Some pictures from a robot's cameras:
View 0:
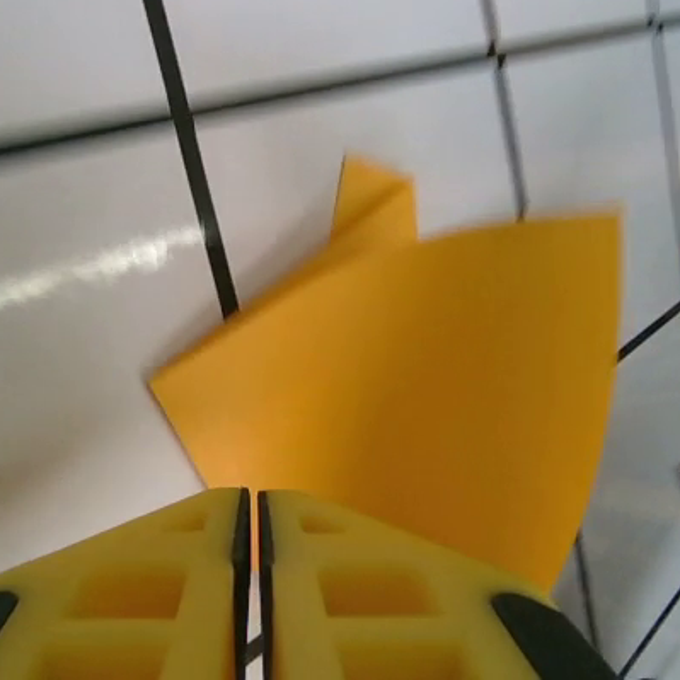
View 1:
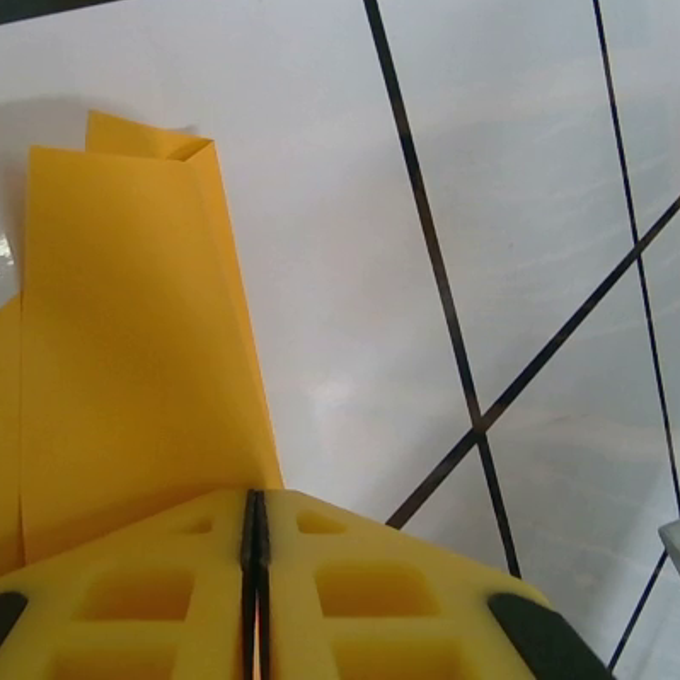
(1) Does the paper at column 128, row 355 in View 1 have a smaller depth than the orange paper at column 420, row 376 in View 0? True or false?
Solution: true
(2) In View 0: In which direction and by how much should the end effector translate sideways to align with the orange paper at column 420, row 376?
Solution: 3.7 cm right
